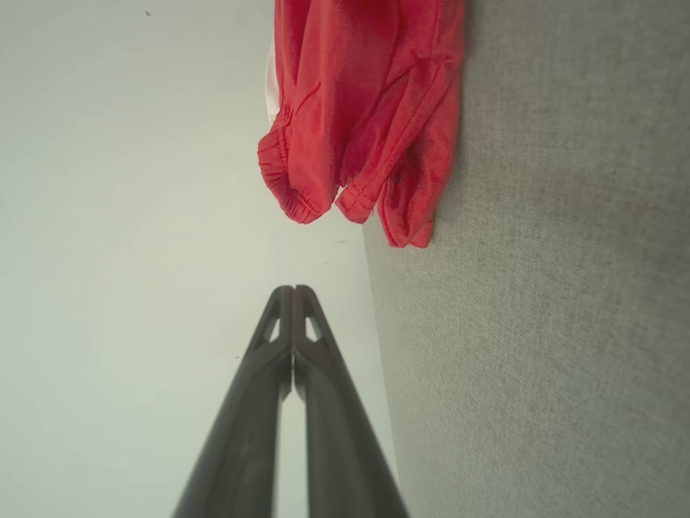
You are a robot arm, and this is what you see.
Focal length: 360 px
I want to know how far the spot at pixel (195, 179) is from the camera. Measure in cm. Roughly 49.7cm.
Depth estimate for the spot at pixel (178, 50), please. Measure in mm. Roughly 426mm.
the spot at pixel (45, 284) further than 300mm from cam Yes.
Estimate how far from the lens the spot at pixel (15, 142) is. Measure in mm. Roughly 423mm.
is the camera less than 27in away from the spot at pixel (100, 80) Yes.
